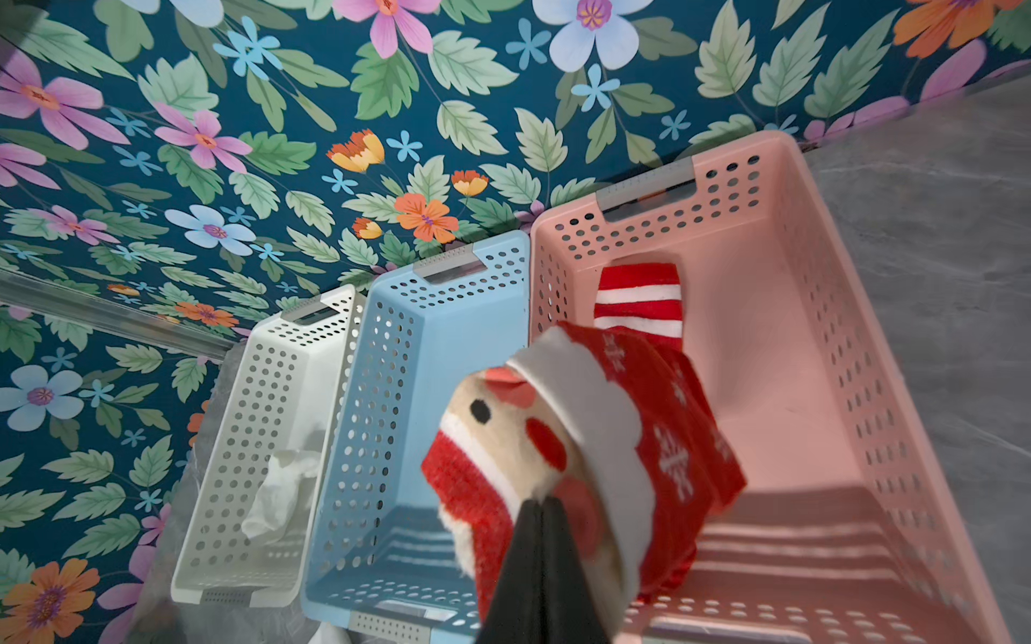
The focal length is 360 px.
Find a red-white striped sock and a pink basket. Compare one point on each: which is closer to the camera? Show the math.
Red-white striped sock: at (639, 302), depth: about 33.4 cm
Pink basket: at (785, 345), depth: about 28.0 cm
Compare the depths: 28.0 < 33.4
Answer: pink basket
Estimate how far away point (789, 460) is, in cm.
25.4
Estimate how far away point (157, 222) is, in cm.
43.7
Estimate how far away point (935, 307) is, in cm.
25.3
